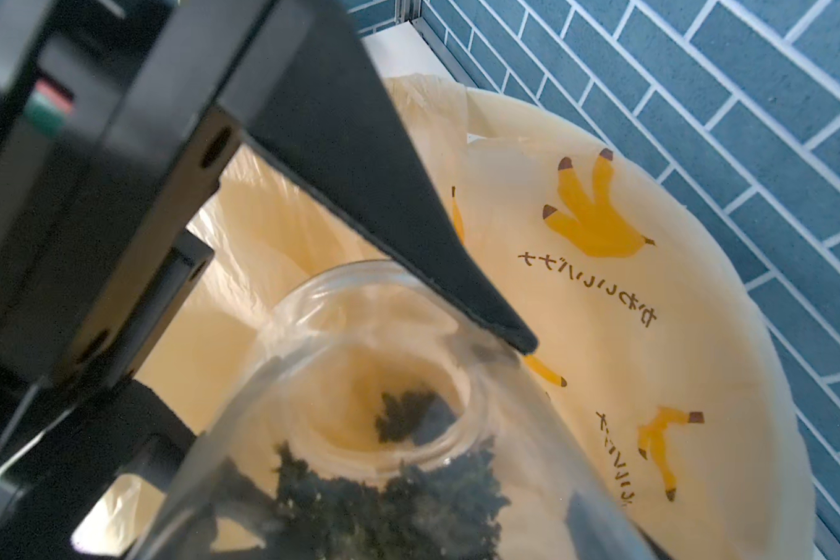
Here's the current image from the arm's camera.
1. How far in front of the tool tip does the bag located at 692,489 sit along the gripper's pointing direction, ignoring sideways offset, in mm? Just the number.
58
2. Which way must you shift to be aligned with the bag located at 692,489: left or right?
right
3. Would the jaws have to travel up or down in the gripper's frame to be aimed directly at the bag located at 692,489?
down
